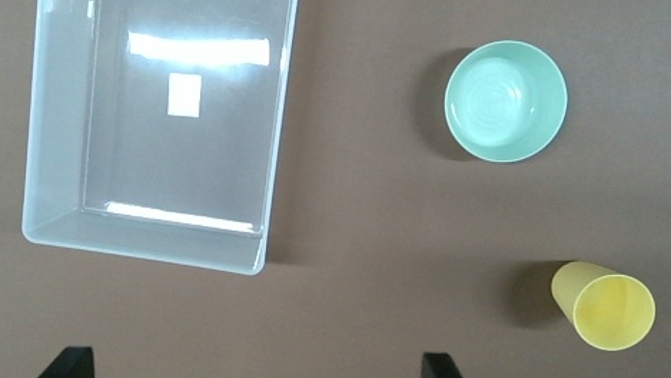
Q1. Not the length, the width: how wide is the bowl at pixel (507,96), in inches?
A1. 4.6 in

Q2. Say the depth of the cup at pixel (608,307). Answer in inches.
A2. 23.0 in

